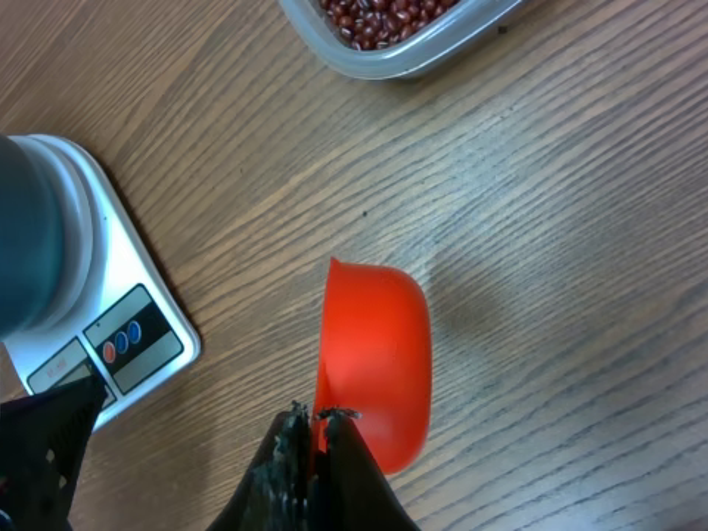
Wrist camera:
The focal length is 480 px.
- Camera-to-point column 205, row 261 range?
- 32.5 cm
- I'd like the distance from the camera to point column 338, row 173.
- 29.2 cm
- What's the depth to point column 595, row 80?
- 24.8 cm
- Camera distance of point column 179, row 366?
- 31.9 cm
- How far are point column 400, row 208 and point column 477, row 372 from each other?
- 10.2 cm
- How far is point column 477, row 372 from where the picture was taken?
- 27.1 cm
